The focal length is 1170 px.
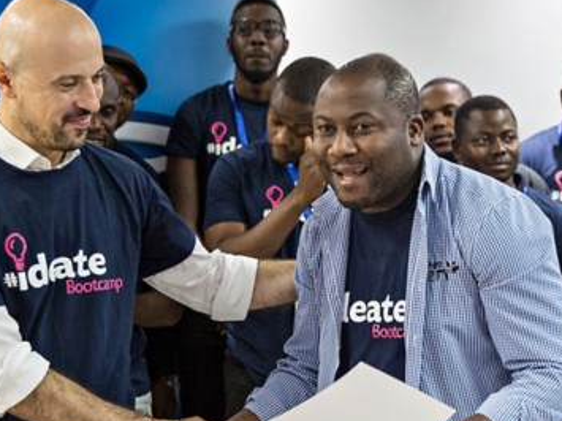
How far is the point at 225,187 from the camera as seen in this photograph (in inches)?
160

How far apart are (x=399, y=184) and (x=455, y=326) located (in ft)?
1.03

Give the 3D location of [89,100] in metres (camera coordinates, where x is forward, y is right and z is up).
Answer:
(2.52, -0.40, 0.23)

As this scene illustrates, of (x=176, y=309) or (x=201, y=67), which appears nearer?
(x=176, y=309)

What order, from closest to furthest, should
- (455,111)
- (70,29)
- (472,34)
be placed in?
1. (70,29)
2. (455,111)
3. (472,34)

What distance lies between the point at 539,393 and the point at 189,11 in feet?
10.2

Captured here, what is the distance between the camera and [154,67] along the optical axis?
491cm

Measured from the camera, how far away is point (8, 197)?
2455 millimetres

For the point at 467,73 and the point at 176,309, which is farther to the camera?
the point at 467,73

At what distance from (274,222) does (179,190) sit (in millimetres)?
1007

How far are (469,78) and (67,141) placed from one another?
386cm

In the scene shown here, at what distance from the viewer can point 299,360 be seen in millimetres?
2615

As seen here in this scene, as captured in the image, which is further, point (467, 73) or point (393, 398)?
point (467, 73)

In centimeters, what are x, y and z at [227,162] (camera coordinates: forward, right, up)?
(410, -18, 17)

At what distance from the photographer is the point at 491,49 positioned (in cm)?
602

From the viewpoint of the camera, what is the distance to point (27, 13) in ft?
8.28

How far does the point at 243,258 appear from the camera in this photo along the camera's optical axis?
2.94m

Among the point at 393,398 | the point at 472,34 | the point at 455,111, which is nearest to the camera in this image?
the point at 393,398

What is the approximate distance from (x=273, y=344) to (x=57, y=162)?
5.01ft

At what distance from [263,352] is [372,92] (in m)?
1.73

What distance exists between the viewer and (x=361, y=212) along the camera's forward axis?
2.50 metres

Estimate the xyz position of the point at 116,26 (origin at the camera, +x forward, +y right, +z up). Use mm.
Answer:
(4901, -668, 751)

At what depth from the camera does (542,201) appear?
4041mm
